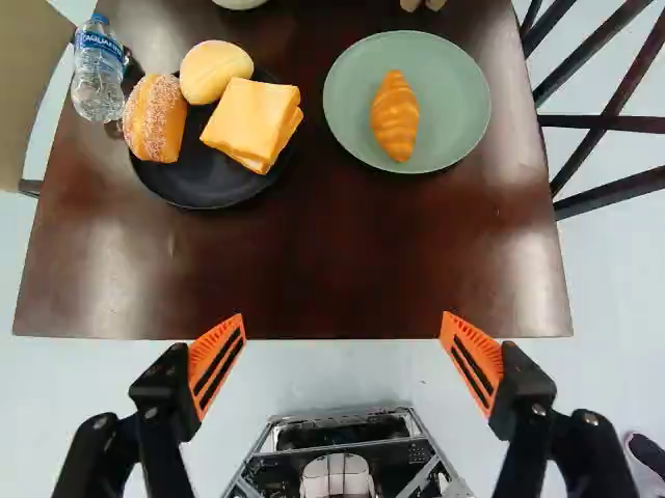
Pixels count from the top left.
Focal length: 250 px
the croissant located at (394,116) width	7 centimetres
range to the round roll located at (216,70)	35 centimetres
